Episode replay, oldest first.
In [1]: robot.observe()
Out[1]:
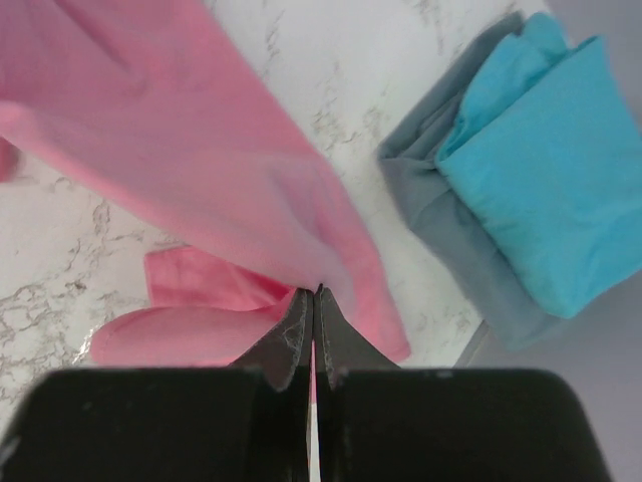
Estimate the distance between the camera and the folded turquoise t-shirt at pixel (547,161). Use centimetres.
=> ~32.3 cm.
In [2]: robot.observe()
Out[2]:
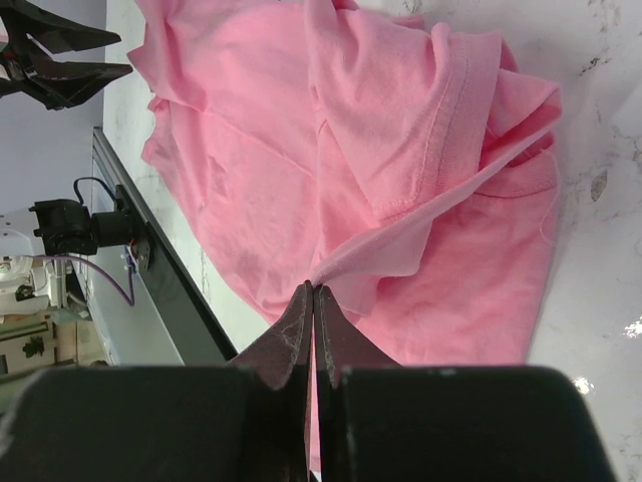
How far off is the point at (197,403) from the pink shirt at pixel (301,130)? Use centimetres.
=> ~31.9 cm.
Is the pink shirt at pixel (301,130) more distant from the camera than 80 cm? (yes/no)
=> No.
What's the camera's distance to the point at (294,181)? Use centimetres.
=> ~35.1 cm.
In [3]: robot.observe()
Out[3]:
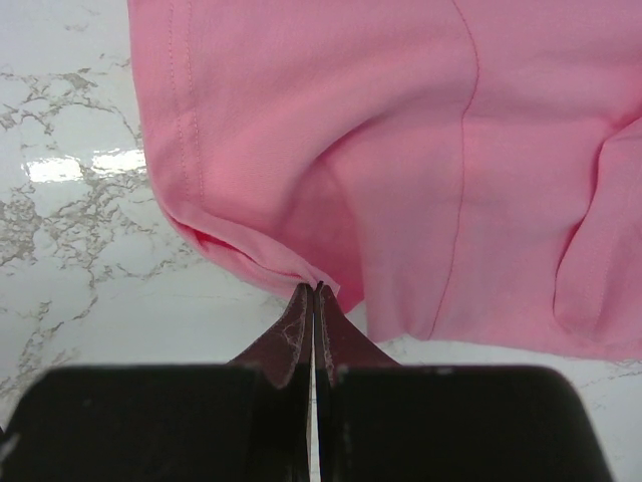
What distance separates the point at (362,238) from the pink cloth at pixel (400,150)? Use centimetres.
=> ~4.1 cm.
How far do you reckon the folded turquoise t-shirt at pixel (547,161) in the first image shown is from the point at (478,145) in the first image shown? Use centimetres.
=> ~6.7 cm.
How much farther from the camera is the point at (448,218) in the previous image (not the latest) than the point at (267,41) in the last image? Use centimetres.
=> 9.2 cm.
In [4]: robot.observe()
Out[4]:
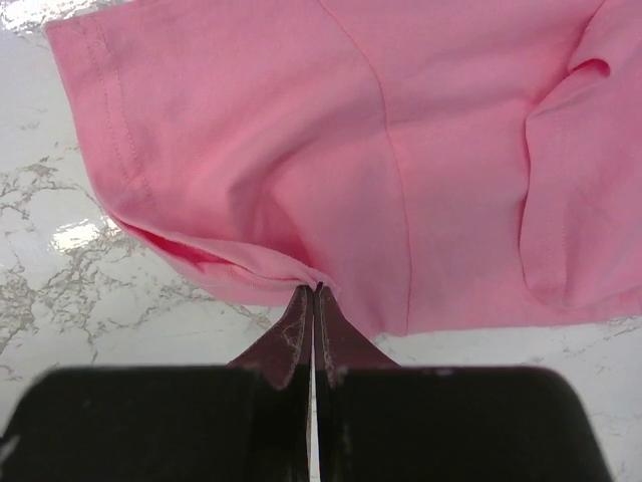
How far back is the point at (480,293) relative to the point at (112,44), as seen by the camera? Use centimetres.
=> ~6.2 cm.
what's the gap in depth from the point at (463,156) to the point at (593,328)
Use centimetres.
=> ~6.0 cm.
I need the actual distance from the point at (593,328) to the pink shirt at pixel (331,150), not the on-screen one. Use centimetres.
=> ~20.5 cm.
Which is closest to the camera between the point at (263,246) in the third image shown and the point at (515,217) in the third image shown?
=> The point at (263,246) in the third image shown.
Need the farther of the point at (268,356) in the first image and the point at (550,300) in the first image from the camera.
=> The point at (550,300) in the first image.
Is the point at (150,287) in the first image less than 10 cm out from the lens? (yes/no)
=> No.
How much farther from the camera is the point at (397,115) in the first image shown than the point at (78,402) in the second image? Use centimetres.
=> 32.3 cm.
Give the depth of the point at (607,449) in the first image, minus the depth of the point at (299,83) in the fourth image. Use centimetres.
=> 17.8 cm.
